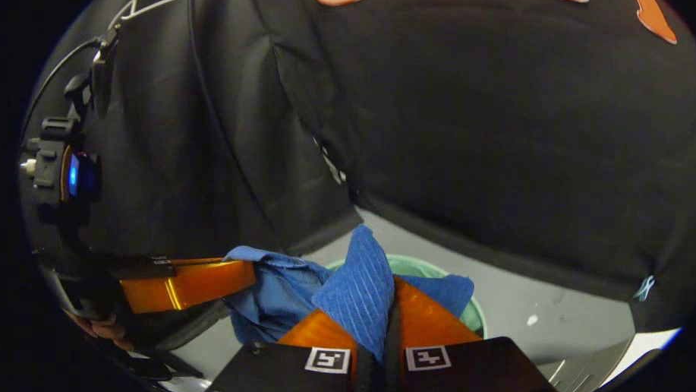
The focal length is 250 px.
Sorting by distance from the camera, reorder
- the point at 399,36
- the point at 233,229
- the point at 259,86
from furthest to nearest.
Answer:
the point at 233,229 → the point at 259,86 → the point at 399,36

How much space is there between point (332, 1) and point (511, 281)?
1.294 meters

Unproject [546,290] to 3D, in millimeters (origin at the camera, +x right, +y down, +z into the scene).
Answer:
(728, 433, 623)

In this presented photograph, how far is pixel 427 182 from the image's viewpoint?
88.5 centimetres

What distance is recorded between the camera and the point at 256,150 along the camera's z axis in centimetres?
93.2

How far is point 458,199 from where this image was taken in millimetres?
825

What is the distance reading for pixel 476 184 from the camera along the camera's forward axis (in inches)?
28.17

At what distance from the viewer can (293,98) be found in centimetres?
91.3

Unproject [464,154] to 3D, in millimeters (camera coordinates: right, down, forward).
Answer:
(356, -141, 669)

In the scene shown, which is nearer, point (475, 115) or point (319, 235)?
point (475, 115)

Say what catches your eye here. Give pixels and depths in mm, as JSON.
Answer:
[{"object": "garment", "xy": [360, 288], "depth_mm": 114}]

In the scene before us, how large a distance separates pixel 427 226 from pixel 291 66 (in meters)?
0.968

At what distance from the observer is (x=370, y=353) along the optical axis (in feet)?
0.249

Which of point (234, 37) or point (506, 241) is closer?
point (234, 37)

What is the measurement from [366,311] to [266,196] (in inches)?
41.98

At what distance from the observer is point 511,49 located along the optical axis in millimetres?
340

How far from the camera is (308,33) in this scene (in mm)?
689

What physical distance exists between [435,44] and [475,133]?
30.0 cm
